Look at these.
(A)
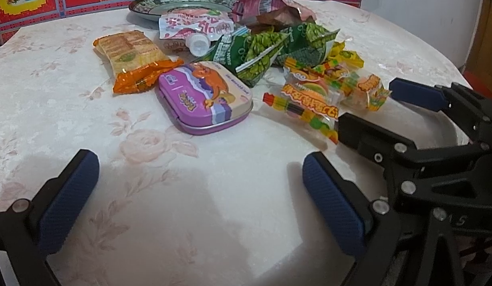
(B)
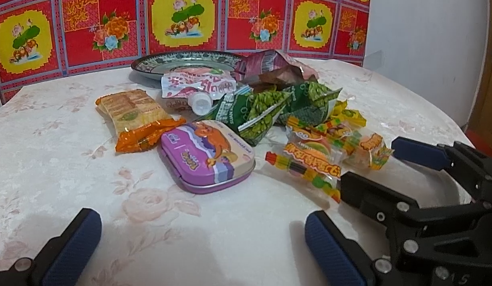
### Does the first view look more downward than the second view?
Yes

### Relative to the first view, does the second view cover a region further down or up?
Up

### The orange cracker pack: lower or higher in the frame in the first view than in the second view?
Higher

